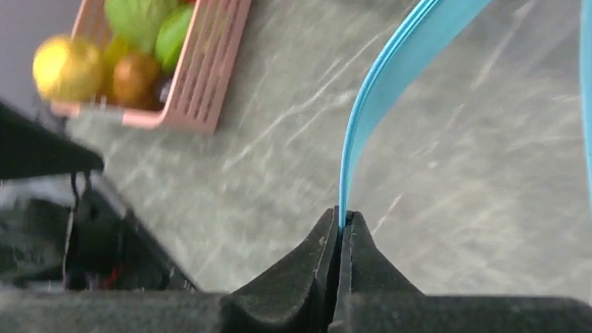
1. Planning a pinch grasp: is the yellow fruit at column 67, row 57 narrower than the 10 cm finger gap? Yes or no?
Yes.
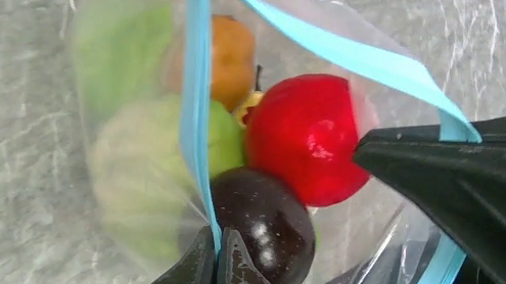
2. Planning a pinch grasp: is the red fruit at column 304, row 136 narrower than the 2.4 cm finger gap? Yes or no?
No.
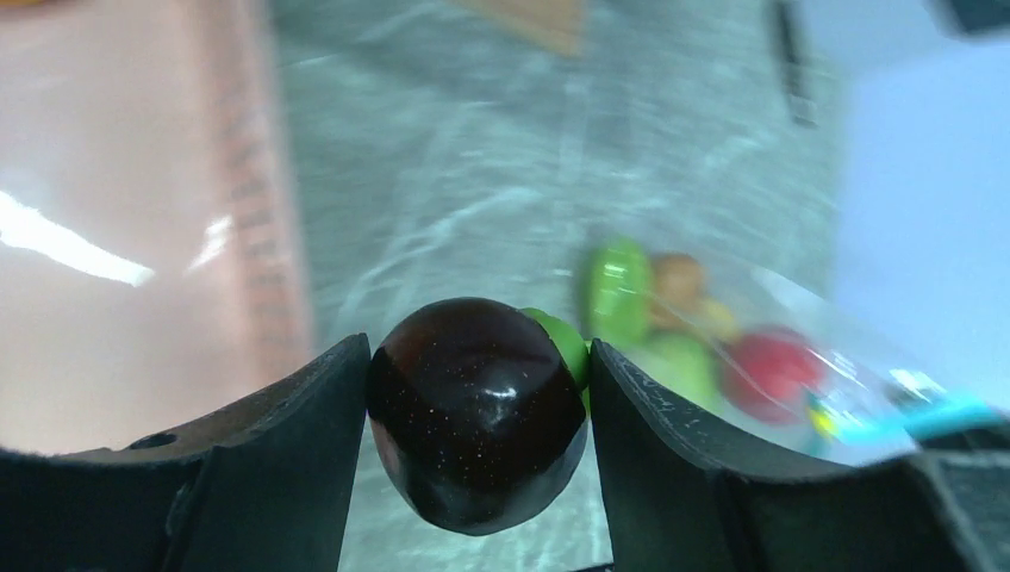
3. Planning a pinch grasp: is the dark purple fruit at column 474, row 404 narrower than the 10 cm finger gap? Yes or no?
Yes.
